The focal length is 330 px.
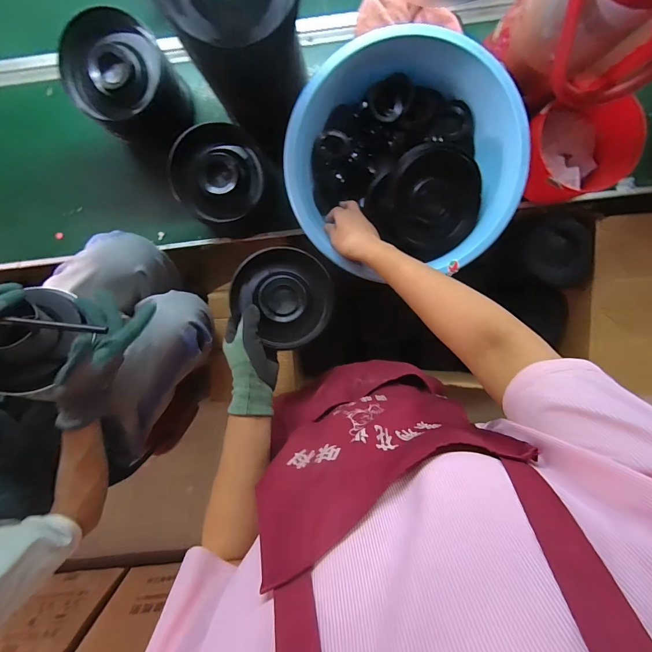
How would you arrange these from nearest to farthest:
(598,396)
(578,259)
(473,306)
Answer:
1. (598,396)
2. (473,306)
3. (578,259)

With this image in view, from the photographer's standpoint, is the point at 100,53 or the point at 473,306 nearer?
the point at 473,306

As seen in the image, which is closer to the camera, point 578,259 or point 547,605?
point 547,605

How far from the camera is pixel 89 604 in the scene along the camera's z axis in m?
1.337

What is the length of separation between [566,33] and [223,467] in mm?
682

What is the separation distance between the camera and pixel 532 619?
161mm

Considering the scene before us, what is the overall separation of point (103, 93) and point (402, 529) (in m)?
0.708

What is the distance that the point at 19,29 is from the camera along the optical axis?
2.497 ft

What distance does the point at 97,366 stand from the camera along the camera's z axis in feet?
1.460

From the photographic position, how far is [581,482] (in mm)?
221

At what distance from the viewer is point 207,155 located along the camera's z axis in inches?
21.81

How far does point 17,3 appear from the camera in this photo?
2.466ft

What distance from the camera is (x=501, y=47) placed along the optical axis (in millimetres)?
523

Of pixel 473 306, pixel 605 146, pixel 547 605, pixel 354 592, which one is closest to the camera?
pixel 547 605

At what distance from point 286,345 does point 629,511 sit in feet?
1.273

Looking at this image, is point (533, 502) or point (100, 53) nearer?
point (533, 502)

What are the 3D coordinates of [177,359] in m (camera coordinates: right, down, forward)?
(-0.267, 0.060, 0.597)

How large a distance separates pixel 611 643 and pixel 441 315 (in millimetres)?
294

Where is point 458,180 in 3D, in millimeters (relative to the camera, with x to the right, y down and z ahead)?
(219, -240, 548)

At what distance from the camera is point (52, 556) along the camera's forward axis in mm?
494

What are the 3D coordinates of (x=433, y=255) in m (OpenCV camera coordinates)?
(0.188, -0.123, 0.579)

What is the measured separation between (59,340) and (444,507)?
1.764ft

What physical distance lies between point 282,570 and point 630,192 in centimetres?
89.4
